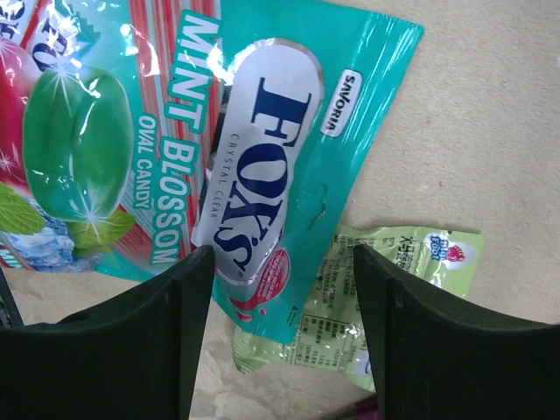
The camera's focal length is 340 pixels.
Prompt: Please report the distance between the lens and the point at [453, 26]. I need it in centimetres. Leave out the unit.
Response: 11.8

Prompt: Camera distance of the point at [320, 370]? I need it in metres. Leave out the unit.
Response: 0.186

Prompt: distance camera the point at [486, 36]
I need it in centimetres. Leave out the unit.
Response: 11.9

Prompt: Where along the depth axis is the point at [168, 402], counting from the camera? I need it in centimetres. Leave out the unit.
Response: 9.3

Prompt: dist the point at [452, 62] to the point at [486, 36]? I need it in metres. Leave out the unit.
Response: 0.013

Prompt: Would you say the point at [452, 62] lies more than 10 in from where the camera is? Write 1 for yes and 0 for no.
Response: 0

